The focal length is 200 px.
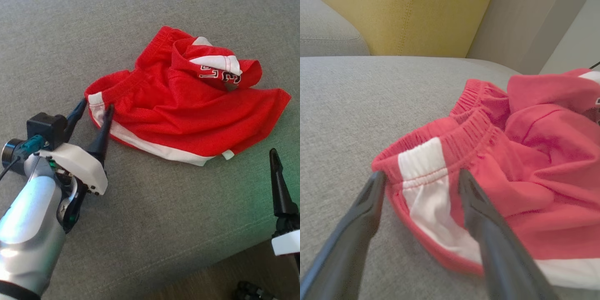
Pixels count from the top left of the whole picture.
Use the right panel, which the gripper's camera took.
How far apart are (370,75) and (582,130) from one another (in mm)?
214

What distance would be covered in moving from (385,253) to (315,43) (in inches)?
17.54

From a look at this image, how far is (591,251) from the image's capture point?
136mm

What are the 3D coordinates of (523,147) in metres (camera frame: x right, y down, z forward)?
(0.052, -0.001, 0.154)

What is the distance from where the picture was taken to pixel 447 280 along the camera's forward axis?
0.331ft

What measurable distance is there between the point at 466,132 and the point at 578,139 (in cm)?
7.6

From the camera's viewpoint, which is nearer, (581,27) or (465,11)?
(465,11)

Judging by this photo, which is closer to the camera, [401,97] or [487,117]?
[487,117]

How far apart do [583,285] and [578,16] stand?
0.86 meters

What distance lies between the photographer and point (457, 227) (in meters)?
0.11

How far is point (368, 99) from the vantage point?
0.18 meters

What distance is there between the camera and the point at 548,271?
0.12 meters

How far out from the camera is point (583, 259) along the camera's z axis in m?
0.13

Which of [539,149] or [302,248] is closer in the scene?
[302,248]

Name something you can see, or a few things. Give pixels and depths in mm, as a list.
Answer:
- waistband (474, 127): 130 mm

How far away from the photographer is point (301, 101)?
151 millimetres

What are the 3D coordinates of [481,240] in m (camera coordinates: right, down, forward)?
(0.012, 0.034, 0.076)

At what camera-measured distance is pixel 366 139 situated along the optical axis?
14.5cm
